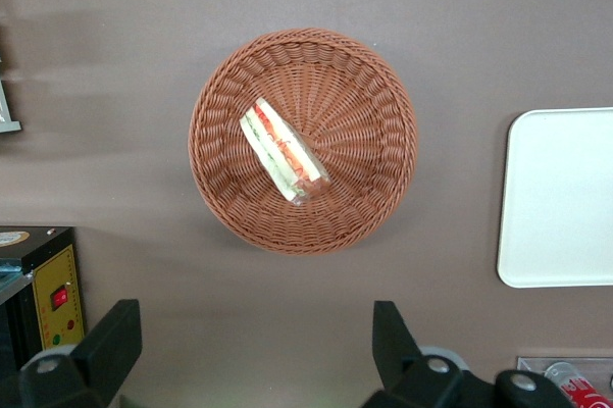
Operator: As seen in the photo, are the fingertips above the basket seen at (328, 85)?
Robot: no
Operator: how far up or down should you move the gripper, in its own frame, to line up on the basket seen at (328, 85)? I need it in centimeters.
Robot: up by 11.6 centimeters
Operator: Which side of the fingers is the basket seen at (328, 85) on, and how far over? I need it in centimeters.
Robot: right by 6.7 centimeters
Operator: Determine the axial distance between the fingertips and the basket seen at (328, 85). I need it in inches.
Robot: 15.3 inches
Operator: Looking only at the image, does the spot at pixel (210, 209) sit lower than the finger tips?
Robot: no
